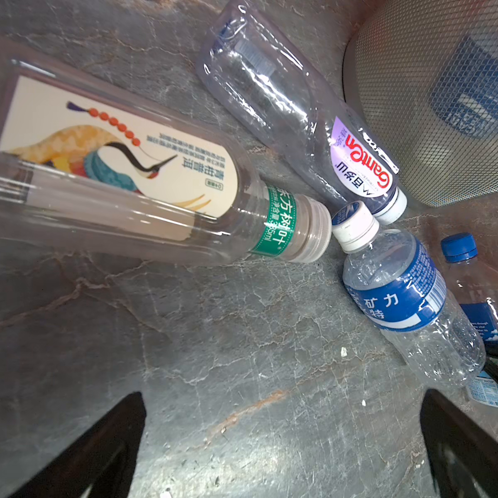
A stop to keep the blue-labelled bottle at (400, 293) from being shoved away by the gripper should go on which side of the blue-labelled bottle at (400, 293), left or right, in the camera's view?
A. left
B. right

B

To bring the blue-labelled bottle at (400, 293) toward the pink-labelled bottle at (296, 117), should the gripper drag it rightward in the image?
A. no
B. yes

A

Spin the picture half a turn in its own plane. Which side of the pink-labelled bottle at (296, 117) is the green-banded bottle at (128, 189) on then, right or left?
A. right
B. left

A

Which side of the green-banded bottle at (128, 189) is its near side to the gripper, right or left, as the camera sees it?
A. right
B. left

A

